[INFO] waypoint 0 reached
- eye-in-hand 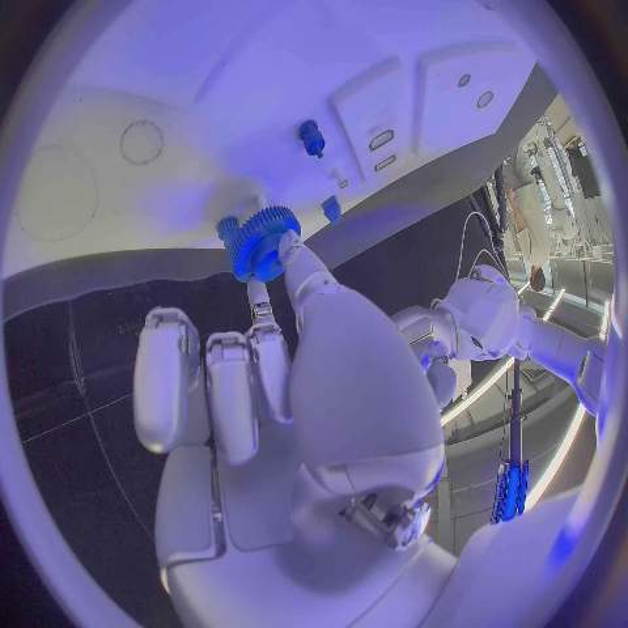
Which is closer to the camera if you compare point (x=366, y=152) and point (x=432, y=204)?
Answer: Point (x=366, y=152)
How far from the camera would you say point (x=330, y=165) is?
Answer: About 5.6 in
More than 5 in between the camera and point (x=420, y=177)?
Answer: Yes
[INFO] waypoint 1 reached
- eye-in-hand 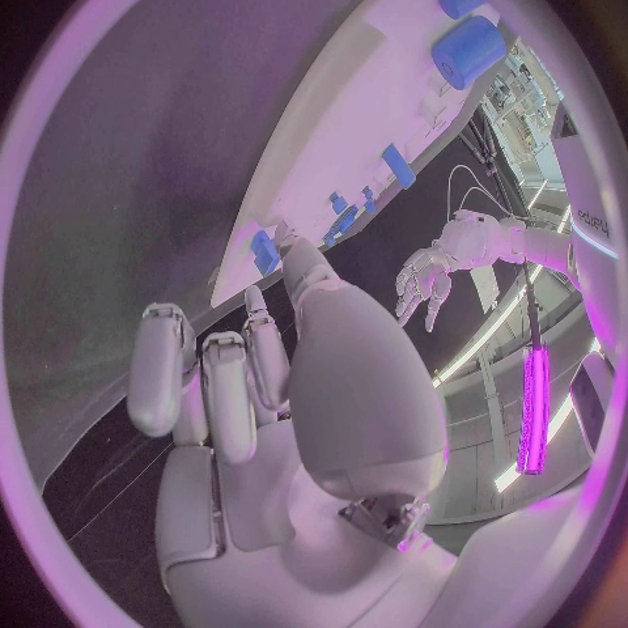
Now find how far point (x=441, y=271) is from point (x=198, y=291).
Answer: About 16.3 in
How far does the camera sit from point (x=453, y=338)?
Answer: About 37.9 in
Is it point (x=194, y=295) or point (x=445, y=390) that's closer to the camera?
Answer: Point (x=194, y=295)
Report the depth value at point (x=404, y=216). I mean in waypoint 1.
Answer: About 26.1 in
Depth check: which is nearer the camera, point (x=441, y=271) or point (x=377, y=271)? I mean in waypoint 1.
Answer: Point (x=441, y=271)
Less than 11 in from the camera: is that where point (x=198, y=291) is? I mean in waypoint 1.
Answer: Yes
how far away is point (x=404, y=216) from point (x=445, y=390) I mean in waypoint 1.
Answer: About 103.7 in
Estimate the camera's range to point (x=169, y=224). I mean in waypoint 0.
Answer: About 4.3 in
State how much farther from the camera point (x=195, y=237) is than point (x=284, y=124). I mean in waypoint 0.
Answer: About 2.4 in
